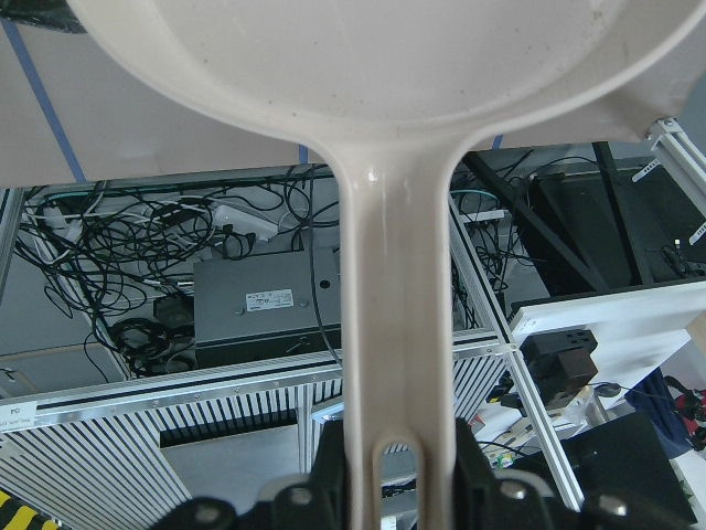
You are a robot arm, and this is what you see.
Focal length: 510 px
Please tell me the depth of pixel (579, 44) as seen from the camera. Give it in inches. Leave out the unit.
6.9
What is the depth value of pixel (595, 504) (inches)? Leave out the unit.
4.0
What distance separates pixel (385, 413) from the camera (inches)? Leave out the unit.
5.6
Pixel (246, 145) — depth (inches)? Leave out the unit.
22.1
